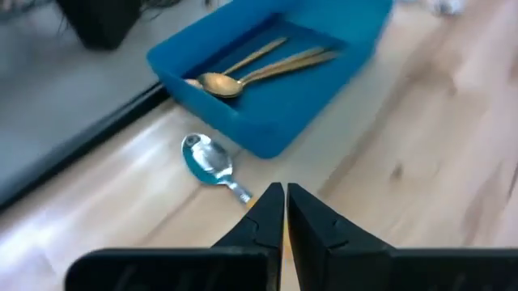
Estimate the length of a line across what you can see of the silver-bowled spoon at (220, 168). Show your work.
True size: about 3.4 cm
Endpoints: (206, 183), (230, 159)
Size in pixels = sqrt((230 - 206)^2 + (183 - 159)^2) = 34 px
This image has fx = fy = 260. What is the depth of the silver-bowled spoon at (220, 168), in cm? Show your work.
Distance from the camera = focal length * true size / size in pixels = 260 * 3.4 / 34 = 26.0 cm
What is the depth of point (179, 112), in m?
0.33
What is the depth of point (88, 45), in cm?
207.7
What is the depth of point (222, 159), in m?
0.27
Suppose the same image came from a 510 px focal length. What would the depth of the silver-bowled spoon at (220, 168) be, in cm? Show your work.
Distance from the camera = focal length * true size / size in pixels = 510 * 3.4 / 34 = 51.0 cm
